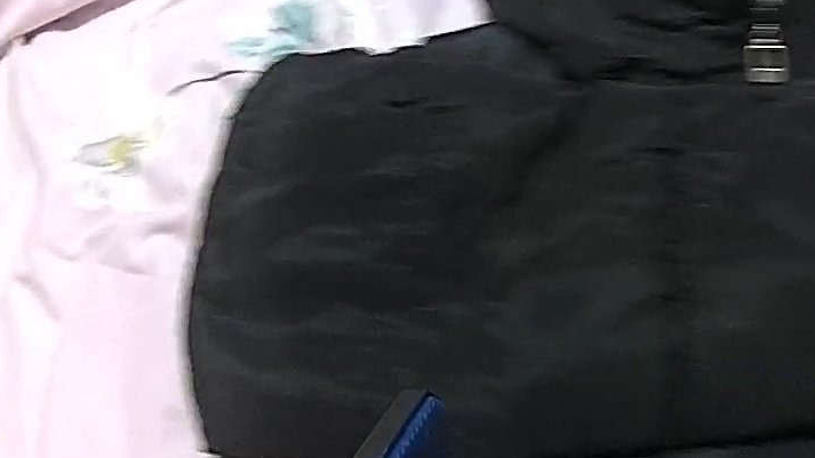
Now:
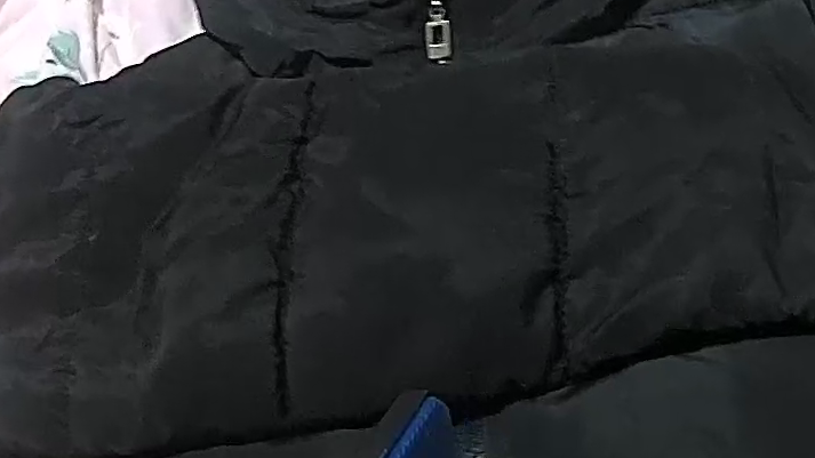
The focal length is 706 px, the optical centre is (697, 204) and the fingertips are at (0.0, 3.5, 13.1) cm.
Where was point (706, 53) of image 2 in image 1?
out of view
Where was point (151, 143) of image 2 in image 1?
[502, 136]
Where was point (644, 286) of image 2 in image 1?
out of view
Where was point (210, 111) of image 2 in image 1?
[559, 110]
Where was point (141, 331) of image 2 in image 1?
[498, 339]
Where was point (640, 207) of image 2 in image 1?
out of view
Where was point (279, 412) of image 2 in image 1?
[664, 432]
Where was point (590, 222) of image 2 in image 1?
out of view
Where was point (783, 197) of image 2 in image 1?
out of view
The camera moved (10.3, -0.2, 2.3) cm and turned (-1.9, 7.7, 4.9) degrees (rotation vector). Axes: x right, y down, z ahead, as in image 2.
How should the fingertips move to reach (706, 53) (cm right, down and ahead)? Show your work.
Same point in image 1: out of view, so can't triangulate
Estimated depth ≈ 28.5 cm
Right of the camera = (x − centre x) × depth ÷ focal length = (706 − 697) × 28.5 ÷ 706 = 0.4 cm
Down from the camera = (y − centre y) × depth ÷ focal length = (53 − 204) × 28.5 ÷ 706 = -6.1 cm
Offset = (right, down, depth) − fingertips = (0.4, -6.1, 28.5) − (0.0, 3.5, 13.1) = (0.4, -9.6, 15.4) cm
Is that point where the fingertips would close? no
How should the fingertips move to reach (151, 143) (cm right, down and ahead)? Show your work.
Same point in image 1: (502, 136)
Lens distortion: too large to triangulate
Estimated depth ≈ 21.1 cm
Right of the camera ≈ -21.1 cm
Down from the camera ≈ -2.4 cm
Offset = (right, down, depth) − fingertips = (-21.1, -2.4, 21.1) − (0.0, 3.5, 13.1) = (-21.1, -5.9, 8.0) cm
Is that point where the fingertips would close? no
